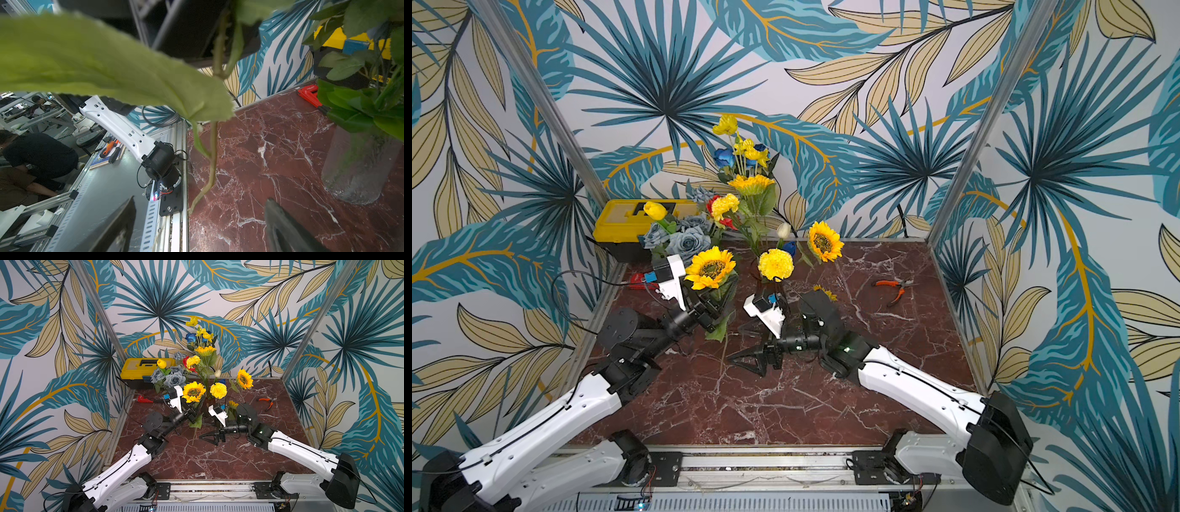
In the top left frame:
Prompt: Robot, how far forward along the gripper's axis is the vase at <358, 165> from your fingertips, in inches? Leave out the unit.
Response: 4.6

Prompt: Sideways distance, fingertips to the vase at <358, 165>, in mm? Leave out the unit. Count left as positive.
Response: -257

